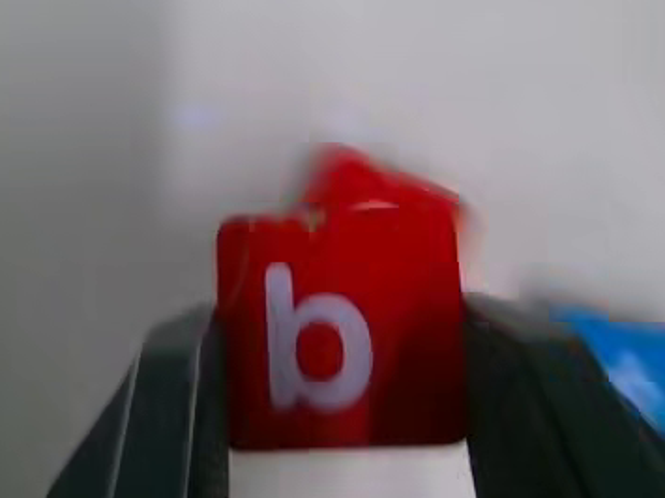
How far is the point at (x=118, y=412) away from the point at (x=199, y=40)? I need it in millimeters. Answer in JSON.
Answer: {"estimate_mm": 113}
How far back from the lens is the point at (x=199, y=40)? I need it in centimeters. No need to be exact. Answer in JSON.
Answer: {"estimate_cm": 16}
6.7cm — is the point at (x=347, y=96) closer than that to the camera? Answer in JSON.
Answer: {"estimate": false}
